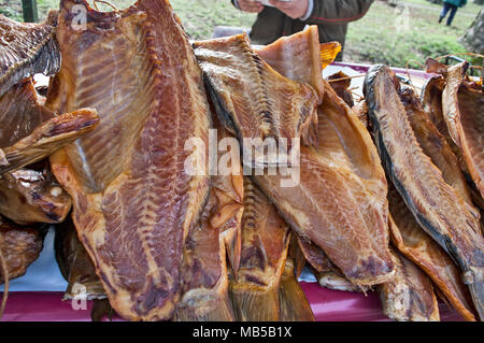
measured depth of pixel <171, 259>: 739mm
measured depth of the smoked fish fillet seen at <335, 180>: 860mm
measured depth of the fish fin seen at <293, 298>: 809mm
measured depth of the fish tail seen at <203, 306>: 750mm
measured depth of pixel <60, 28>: 822mm
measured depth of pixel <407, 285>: 840mm
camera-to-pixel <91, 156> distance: 796mm
